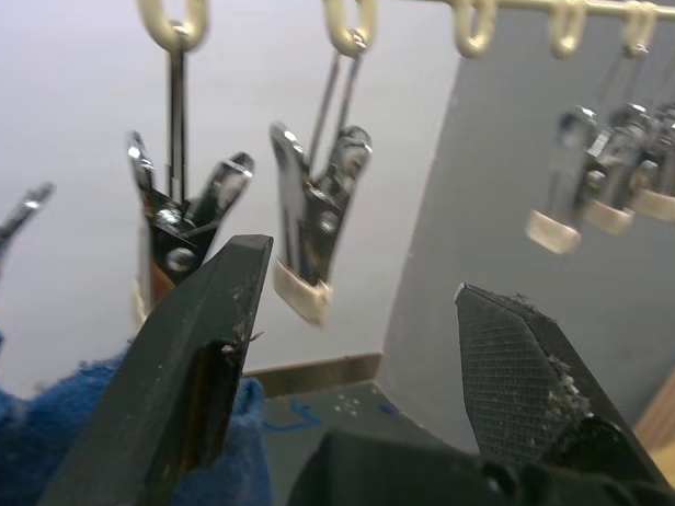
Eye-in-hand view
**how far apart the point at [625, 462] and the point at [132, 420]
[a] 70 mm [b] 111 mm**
a

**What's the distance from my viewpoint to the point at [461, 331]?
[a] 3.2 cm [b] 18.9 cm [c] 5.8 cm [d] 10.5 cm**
d

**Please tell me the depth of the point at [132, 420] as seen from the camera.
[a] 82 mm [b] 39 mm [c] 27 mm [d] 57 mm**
d

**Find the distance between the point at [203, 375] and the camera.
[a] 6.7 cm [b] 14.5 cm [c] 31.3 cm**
a

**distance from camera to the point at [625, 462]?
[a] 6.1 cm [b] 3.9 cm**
a

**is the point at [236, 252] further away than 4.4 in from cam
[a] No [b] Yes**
a

